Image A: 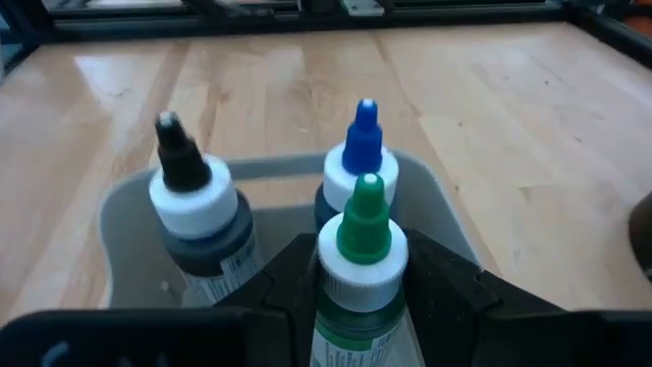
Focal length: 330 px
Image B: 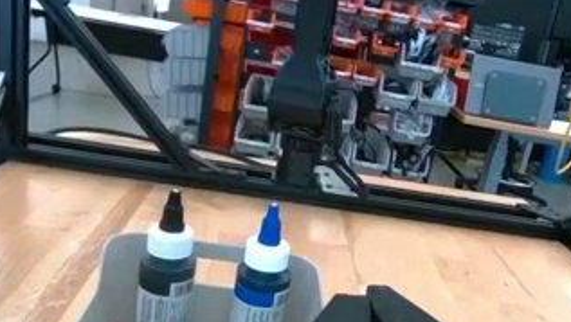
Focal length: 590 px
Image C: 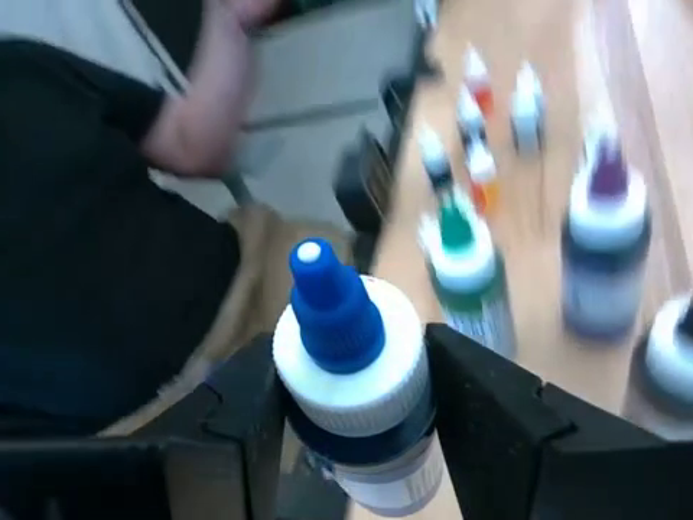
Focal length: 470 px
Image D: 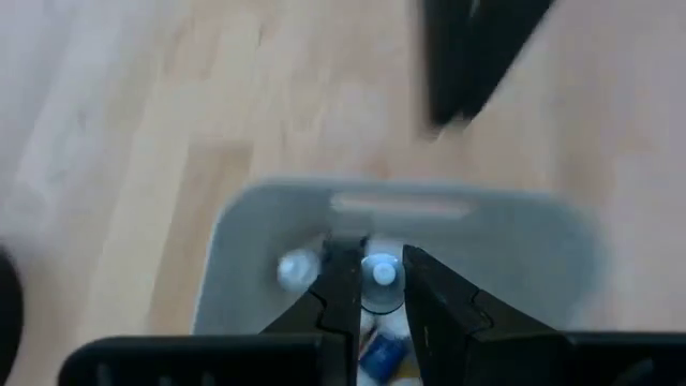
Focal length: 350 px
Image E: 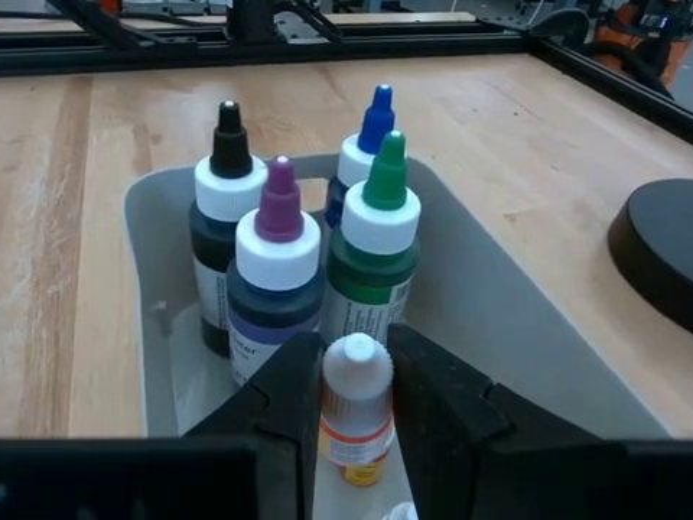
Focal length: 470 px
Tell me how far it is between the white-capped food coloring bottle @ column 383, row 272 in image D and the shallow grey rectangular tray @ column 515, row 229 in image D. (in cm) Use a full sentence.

Measured point to point, the white-capped food coloring bottle @ column 383, row 272 in image D and the shallow grey rectangular tray @ column 515, row 229 in image D are 13.8 cm apart.

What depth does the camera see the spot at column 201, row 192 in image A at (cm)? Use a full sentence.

The camera's distance to the spot at column 201, row 192 in image A comes out to 10.8 cm.

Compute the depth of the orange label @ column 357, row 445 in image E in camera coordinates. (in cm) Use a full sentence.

Judging by eye, the orange label @ column 357, row 445 in image E is 10.4 cm from the camera.

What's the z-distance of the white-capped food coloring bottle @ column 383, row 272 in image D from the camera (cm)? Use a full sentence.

The range from the camera to the white-capped food coloring bottle @ column 383, row 272 in image D is 10.1 cm.

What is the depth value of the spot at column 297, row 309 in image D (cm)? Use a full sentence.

Seen from the camera, the spot at column 297, row 309 in image D lies at a depth of 6.7 cm.

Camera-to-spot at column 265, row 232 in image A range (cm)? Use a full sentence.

The spot at column 265, row 232 in image A has a depth from the camera of 16.8 cm.

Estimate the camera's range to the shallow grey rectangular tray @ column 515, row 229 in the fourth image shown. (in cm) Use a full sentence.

The shallow grey rectangular tray @ column 515, row 229 in the fourth image shown appears at a camera distance of 20.6 cm.

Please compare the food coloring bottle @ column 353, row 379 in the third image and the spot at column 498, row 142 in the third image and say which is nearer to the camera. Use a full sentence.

Between the food coloring bottle @ column 353, row 379 in the third image and the spot at column 498, row 142 in the third image, the one that comes first in depth is the food coloring bottle @ column 353, row 379 in the third image.

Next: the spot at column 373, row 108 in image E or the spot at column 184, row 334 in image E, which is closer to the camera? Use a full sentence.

From the camera's viewpoint, the closer of the spot at column 373, row 108 in image E and the spot at column 184, row 334 in image E is the spot at column 373, row 108 in image E.

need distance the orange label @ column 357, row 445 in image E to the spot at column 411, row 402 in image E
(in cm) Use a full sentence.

Taking depth into account, the orange label @ column 357, row 445 in image E and the spot at column 411, row 402 in image E are 2.6 cm apart.

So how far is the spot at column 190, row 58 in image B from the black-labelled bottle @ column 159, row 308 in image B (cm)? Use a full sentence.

distance from the spot at column 190, row 58 in image B to the black-labelled bottle @ column 159, row 308 in image B is roughly 243.8 cm

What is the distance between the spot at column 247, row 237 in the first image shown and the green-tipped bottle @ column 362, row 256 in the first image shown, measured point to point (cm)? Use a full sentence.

The real-world distance between the spot at column 247, row 237 in the first image shown and the green-tipped bottle @ column 362, row 256 in the first image shown is approximately 5.6 cm.

